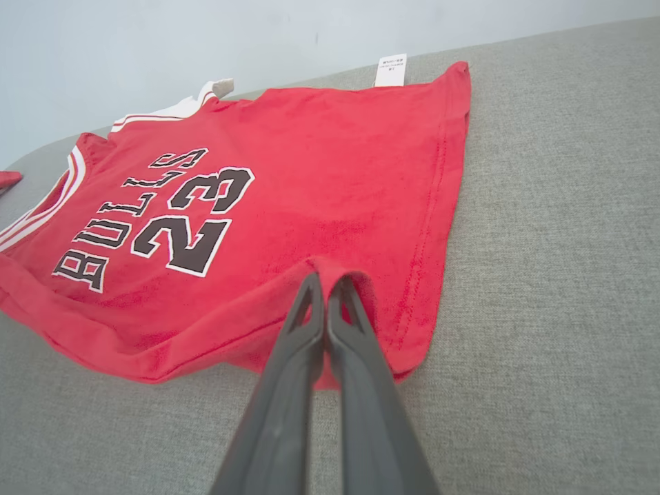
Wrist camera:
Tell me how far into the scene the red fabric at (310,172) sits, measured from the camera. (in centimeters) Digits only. 25.3
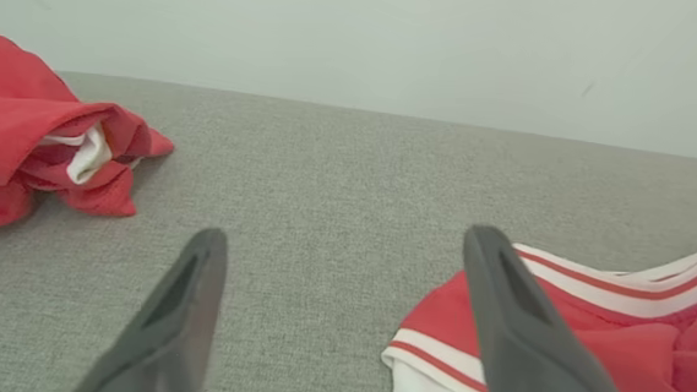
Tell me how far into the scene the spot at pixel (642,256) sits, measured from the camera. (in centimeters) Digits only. 32.3
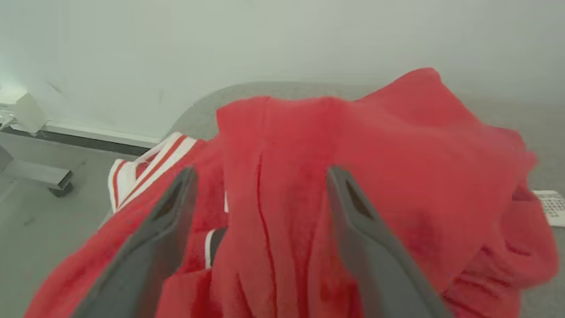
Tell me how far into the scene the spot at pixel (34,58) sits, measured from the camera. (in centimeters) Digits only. 55.8
